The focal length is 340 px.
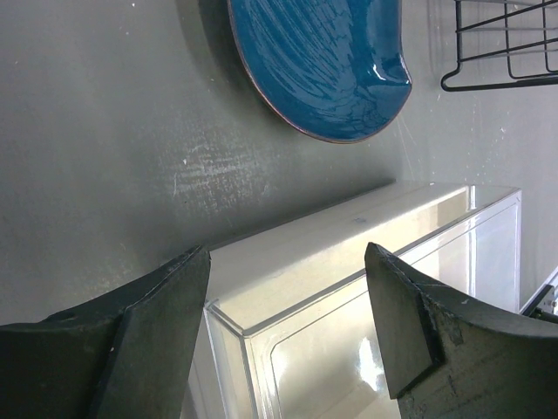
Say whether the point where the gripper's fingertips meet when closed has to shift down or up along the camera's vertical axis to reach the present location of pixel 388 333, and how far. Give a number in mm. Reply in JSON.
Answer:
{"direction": "down", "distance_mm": 22}

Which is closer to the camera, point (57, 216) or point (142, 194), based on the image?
point (57, 216)

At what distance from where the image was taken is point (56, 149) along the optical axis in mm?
162

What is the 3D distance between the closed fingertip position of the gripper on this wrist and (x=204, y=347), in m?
0.06

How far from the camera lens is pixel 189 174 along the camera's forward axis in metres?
0.20

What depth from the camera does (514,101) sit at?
1.493ft

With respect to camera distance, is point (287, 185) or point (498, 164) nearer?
point (287, 185)

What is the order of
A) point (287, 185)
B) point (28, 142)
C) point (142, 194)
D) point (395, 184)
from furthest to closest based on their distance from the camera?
point (395, 184) > point (287, 185) > point (142, 194) > point (28, 142)

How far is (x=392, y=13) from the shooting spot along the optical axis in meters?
0.25

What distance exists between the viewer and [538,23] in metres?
0.46

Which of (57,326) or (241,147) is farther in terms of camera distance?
(241,147)

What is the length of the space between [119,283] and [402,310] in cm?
15.2

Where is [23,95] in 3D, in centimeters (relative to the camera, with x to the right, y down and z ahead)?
(-11.7, -5.2, 15.2)

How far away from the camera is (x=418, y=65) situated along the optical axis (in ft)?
1.05

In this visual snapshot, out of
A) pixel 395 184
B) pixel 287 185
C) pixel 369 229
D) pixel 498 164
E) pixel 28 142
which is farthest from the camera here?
pixel 498 164

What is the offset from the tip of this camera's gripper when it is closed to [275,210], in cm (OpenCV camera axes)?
(-0.7, -1.9, 9.3)

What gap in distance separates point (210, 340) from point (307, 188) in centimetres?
13.9

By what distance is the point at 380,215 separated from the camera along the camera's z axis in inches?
9.37

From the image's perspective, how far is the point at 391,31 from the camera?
0.822ft

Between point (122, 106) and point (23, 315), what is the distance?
4.47 inches

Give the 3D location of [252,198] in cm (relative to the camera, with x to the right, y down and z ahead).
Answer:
(-2.1, -0.8, 23.0)

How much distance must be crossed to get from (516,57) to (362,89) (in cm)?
32.9

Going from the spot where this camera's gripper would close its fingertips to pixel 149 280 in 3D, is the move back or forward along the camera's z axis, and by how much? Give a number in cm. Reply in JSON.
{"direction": "back", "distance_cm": 4.8}

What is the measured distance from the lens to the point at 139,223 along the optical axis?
189mm

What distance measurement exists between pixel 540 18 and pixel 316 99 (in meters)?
0.44

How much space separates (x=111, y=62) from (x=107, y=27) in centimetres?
1.6

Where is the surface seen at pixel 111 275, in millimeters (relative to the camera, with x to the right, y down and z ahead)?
(-93, 35, 183)
